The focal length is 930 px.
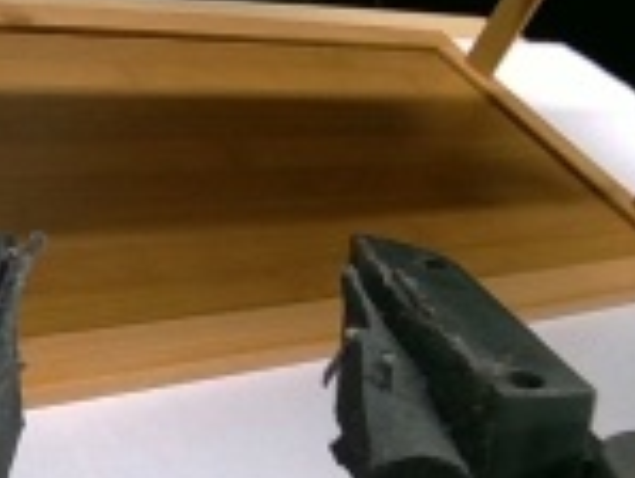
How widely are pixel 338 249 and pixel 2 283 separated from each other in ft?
0.982

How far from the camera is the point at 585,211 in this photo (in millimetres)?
513

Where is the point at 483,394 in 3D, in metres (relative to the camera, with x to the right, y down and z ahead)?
(0.013, 0.013, 0.079)

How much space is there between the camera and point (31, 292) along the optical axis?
291 mm

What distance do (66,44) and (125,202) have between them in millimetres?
115

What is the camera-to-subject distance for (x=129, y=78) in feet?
1.398

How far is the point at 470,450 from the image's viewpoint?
0.081 metres

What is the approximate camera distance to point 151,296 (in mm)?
316

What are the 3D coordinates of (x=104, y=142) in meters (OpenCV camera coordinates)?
(-0.088, -0.040, 0.376)

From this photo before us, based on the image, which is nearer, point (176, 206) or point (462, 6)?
point (176, 206)

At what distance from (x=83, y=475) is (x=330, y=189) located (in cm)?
20.4

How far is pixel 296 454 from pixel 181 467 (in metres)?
0.042

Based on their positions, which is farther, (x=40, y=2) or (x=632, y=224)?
(x=632, y=224)

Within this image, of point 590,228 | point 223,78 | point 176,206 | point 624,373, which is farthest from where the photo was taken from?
point 590,228

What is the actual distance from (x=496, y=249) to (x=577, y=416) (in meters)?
0.368

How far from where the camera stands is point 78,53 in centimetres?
42.5

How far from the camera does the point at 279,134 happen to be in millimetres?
444

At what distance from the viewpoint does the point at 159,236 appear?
13.54 inches

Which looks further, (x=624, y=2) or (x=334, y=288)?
(x=624, y=2)

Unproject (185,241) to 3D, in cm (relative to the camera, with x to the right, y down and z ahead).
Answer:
(-5.0, 0.1, 34.9)

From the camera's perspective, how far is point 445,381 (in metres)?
0.086

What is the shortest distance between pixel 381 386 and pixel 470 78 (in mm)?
516

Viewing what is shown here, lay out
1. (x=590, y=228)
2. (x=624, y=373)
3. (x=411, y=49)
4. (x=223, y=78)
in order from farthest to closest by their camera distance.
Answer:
(x=411, y=49)
(x=590, y=228)
(x=223, y=78)
(x=624, y=373)
